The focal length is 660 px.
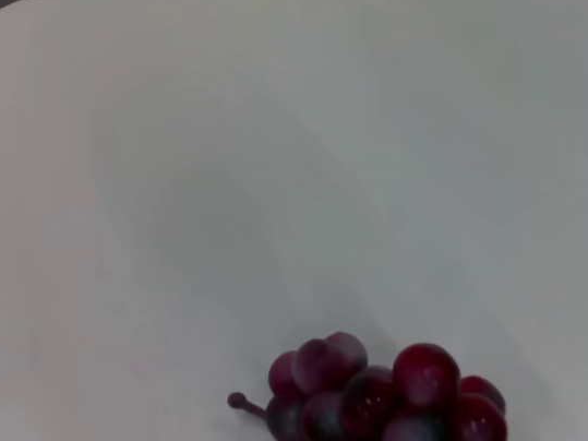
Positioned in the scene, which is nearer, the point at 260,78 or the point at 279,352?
the point at 279,352

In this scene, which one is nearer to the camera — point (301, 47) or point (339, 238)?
point (339, 238)

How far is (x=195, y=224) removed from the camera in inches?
11.59

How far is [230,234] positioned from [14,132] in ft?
0.43

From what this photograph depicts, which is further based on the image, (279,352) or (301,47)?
(301,47)

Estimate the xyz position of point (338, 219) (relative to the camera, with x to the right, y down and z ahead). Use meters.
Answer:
(0.019, 0.000, 0.286)

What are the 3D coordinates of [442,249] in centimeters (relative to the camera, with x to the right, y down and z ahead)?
(6.0, 1.2, 27.2)

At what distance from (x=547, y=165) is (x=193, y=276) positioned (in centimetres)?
15.7

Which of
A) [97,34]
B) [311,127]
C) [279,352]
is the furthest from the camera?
[97,34]

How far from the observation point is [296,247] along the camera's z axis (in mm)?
282

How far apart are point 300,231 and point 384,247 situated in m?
0.04

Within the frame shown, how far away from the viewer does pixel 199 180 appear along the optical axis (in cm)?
30.6

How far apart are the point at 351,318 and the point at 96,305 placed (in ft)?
0.36

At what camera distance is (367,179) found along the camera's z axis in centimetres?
29.3

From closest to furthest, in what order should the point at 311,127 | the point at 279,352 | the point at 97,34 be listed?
the point at 279,352 < the point at 311,127 < the point at 97,34

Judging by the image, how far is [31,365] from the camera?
27.3 centimetres

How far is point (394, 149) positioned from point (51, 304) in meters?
0.17

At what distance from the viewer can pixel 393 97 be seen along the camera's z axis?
313 mm

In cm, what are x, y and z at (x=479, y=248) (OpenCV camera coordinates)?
(7.5, 1.1, 27.0)

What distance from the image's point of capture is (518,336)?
0.824 feet

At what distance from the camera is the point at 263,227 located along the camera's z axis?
0.948 ft

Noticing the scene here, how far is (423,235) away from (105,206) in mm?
144

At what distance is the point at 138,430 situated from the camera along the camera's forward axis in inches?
9.97
